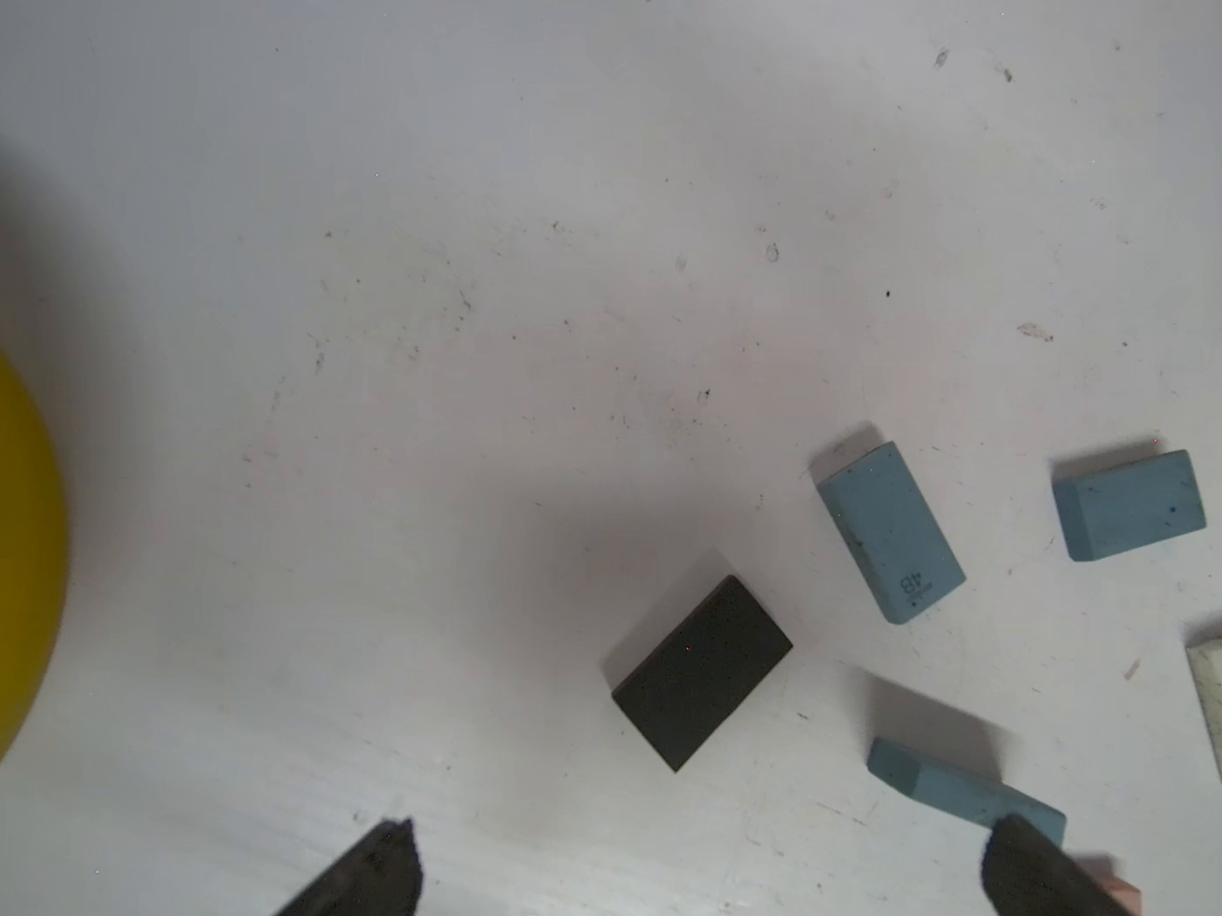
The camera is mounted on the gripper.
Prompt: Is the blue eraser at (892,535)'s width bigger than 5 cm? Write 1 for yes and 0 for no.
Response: 0

